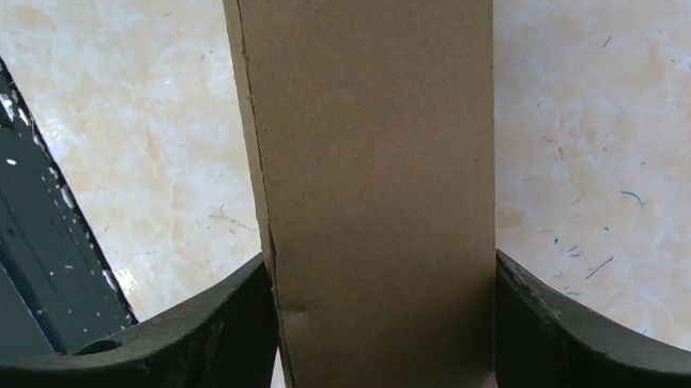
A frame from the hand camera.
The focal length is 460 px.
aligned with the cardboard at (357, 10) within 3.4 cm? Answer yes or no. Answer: no
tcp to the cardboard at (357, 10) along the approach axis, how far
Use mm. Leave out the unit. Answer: 16
